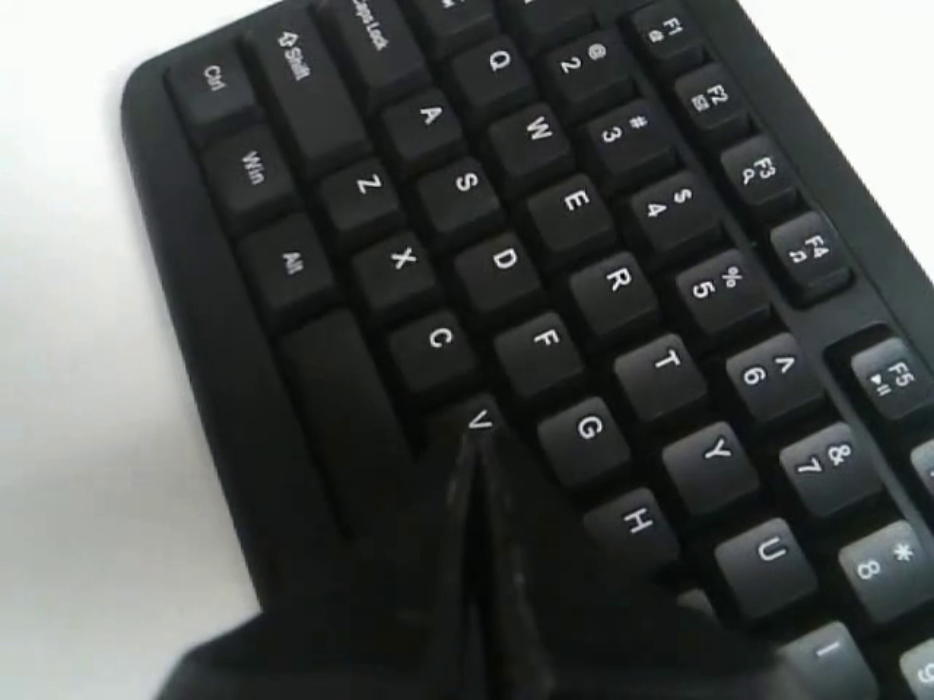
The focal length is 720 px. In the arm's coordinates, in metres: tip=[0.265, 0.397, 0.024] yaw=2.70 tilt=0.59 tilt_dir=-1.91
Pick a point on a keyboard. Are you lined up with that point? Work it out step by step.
Keyboard: pixel (575, 225)
Spot straight below the gripper: (478, 518)
Error right in the picture: about 0.020 m
Error up in the picture: about 0.059 m
Picture right, in the arm's axes = (cos(yaw), sin(yaw)) = (cos(2.70), sin(2.70)) = (-0.904, 0.427)
Picture up, in the arm's axes = (-sin(yaw), cos(yaw)) = (-0.427, -0.904)
Move = error right * picture right + error up * picture up = 0.020 * (-0.904, 0.427) + 0.059 * (-0.427, -0.904) = (-0.043, -0.045) m
New position = tip + move = (0.265, 0.397) + (-0.043, -0.045) = (0.222, 0.352) m
Distance to move = sqrt((-0.043)^2 + (-0.045)^2) = 0.062 m
Lined up (within 0.02 m)? 0.062 >= 0.02, so no
